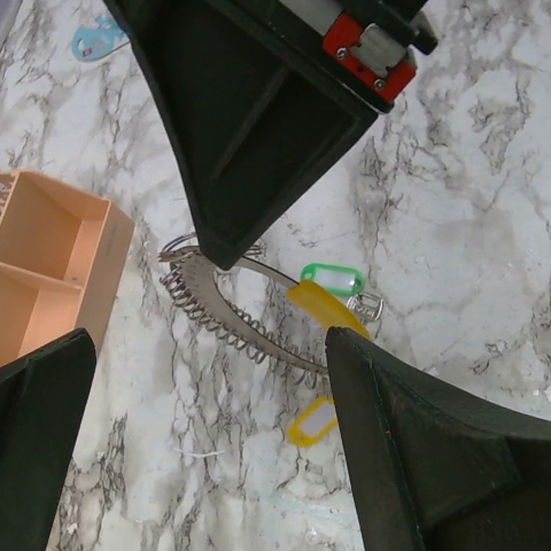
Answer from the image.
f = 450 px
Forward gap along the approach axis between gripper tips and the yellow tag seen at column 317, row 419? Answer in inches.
1.8 in forward.
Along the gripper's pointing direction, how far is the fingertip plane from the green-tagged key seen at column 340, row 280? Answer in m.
0.137 m from the fingertips.
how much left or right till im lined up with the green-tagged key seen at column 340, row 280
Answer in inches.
It comes to 3.6 in to the right.
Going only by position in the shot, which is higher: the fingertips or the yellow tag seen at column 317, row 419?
The fingertips are higher in the shot.
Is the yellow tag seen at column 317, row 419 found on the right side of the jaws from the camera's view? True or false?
true
